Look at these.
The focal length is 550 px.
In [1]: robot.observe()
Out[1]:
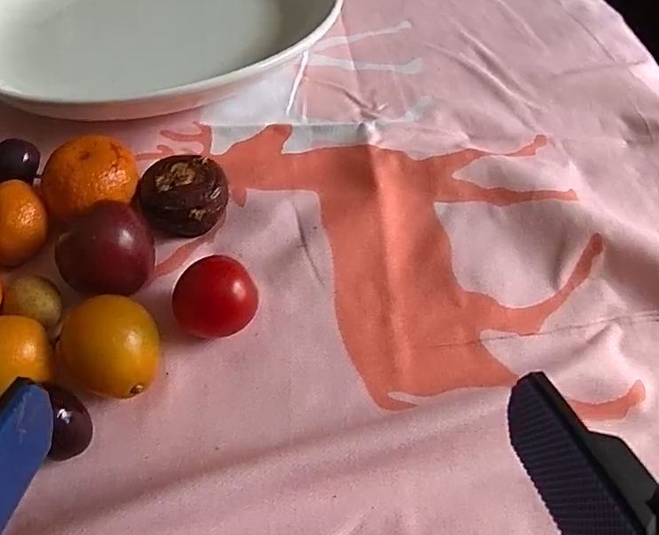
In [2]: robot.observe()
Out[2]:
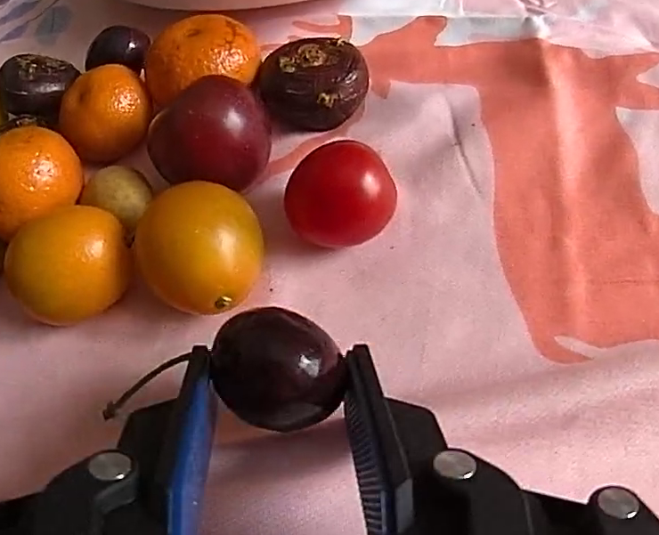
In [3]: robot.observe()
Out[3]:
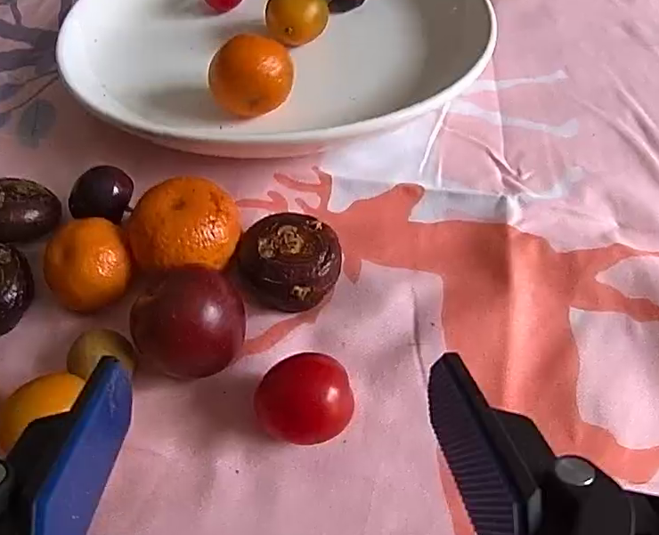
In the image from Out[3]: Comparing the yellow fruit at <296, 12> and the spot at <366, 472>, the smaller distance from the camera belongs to the spot at <366, 472>.
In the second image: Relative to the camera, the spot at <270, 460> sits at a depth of 12.8 cm.
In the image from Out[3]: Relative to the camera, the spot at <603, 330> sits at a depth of 20.0 cm.
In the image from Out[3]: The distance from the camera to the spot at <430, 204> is 24.0 cm.
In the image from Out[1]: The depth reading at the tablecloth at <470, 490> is 17.3 cm.
